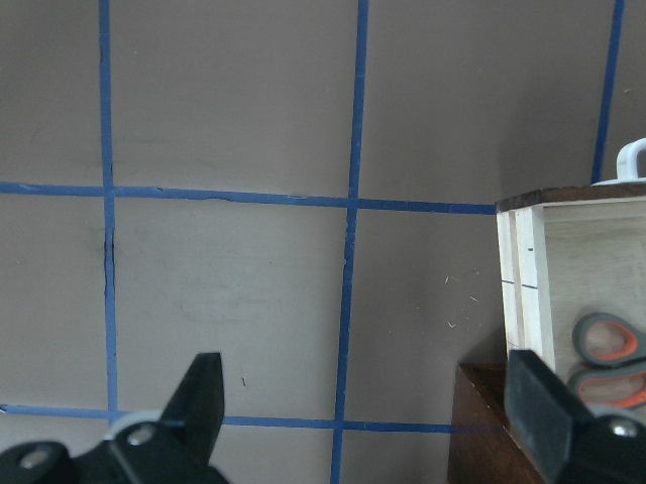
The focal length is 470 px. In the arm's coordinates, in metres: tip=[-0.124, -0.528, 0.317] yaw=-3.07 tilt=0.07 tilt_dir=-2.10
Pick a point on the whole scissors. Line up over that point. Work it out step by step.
Whole scissors: at (607, 340)
Spot straight below the gripper: (337, 233)
Error right in the image ≈ 0.206 m
Error up in the image ≈ -0.073 m
Image right, in the arm's axes = (cos(yaw), sin(yaw)) = (cos(-3.07), sin(-3.07)) = (-0.997, -0.072)
Image up, in the arm's axes = (-sin(yaw), cos(yaw)) = (0.072, -0.997)
Move = error right × image right + error up × image up = 0.206 × (-0.997, -0.072) + (-0.073) × (0.072, -0.997) = (-0.211, 0.058) m
New position = tip + move = (-0.124, -0.528) + (-0.211, 0.058) = (-0.335, -0.470) m
Distance to move = √((-0.211)² + 0.058²) = 0.219 m
Lined up to begin with (within 0.02 m)? 0.219 ≥ 0.02, so no
